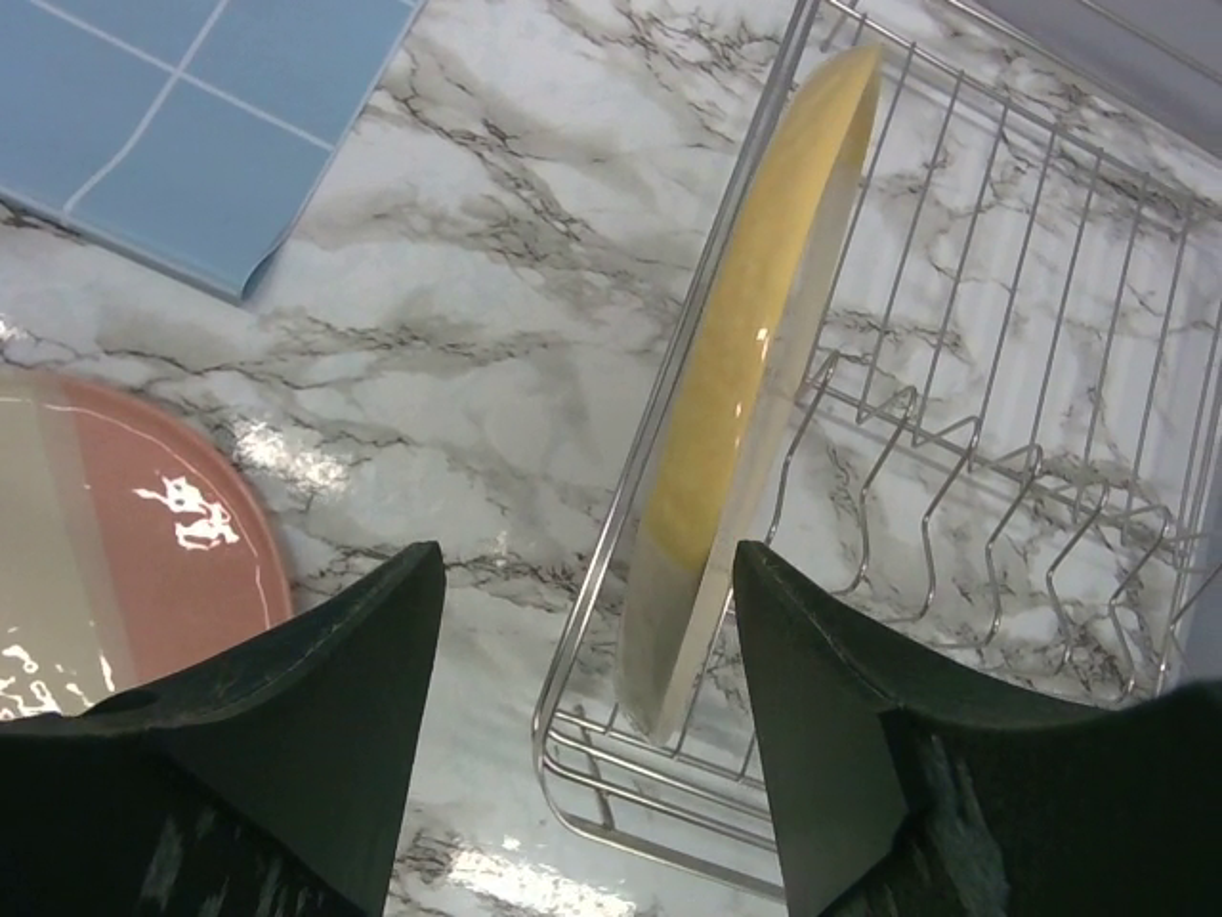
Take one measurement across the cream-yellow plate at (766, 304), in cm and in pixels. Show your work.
True size: about 16.0 cm
Edges: (631, 714), (848, 52)
Size in the image = sqrt((848 - 631)^2 + (714 - 52)^2) = 697 px
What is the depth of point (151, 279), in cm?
30.6
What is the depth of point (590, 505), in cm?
33.3
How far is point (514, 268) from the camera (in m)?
0.341
